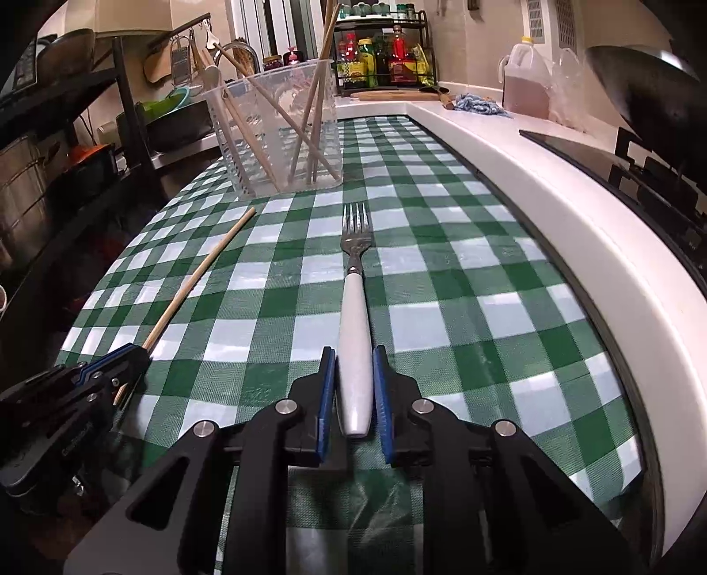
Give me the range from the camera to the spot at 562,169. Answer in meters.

0.186 meters

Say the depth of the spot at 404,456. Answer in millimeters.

65 millimeters

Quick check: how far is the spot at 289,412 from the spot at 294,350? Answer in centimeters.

7.2 centimeters

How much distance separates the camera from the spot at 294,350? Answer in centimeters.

14.6 centimeters

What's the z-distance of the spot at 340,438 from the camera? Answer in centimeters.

10.8 centimeters

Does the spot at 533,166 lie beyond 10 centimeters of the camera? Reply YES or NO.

YES

